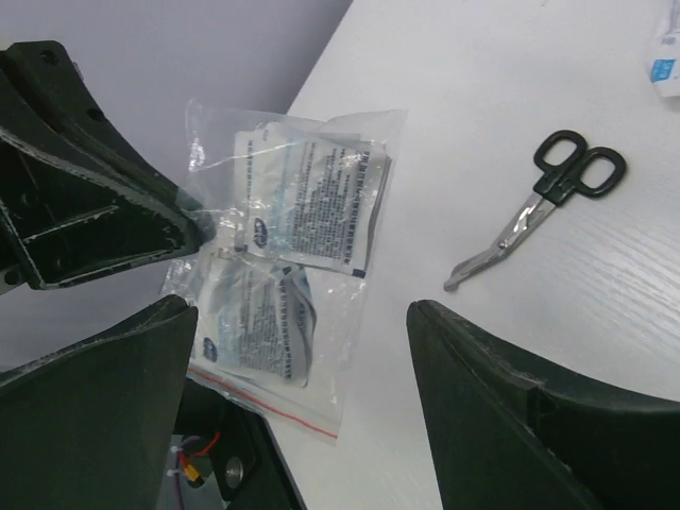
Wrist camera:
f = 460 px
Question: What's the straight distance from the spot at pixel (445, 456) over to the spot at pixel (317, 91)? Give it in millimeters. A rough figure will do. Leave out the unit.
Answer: 554

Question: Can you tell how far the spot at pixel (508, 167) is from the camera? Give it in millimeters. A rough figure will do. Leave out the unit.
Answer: 364

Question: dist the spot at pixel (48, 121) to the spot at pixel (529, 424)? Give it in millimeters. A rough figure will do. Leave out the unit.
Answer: 201

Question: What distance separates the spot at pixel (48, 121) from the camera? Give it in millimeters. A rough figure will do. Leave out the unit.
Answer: 179

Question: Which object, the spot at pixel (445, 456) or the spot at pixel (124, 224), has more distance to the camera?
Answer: spot at pixel (124, 224)

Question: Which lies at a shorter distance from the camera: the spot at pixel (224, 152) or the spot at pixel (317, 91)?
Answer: spot at pixel (224, 152)

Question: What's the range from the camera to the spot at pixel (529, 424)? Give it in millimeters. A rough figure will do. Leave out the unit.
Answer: 73

